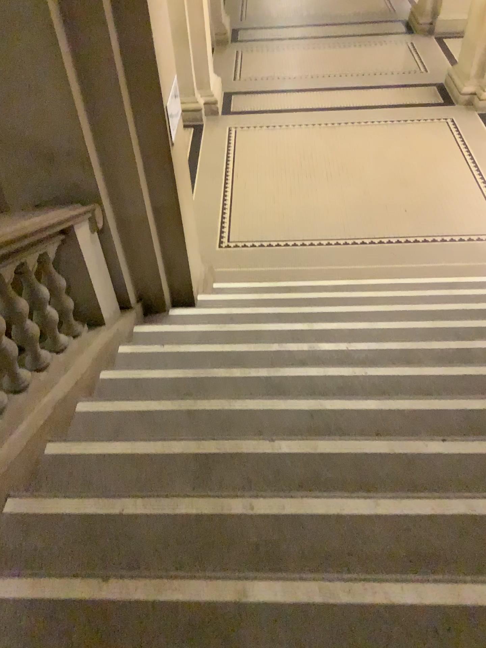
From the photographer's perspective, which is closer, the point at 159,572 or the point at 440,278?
the point at 159,572

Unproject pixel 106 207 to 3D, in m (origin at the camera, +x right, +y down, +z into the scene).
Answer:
(-0.77, -0.62, 3.03)

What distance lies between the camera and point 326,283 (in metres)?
4.42

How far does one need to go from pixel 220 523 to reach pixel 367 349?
1.61 metres

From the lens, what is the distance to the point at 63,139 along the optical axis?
2701 mm

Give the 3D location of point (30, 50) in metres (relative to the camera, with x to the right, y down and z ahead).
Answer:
(-0.95, -1.19, 2.39)

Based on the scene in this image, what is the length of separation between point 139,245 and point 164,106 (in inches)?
33.1

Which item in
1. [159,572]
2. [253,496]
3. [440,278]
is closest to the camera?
[159,572]

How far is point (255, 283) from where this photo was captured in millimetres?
4449

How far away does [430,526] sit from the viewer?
1682mm

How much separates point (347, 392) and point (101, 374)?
126 cm

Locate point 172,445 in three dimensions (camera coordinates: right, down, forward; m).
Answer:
(-0.28, 0.51, 2.14)

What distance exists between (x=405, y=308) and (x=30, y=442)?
2661 mm

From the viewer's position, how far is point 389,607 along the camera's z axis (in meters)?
1.38

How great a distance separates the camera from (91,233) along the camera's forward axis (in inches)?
114

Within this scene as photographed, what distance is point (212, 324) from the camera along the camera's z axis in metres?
3.53

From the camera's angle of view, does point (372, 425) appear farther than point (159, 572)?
Yes

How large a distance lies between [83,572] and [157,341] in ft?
5.84

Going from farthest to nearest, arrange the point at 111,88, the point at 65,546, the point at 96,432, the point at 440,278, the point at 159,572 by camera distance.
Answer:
the point at 440,278
the point at 111,88
the point at 96,432
the point at 65,546
the point at 159,572

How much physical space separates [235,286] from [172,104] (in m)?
1.59

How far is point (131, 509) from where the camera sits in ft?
5.85

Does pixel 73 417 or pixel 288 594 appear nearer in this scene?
pixel 288 594

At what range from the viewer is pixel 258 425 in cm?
228
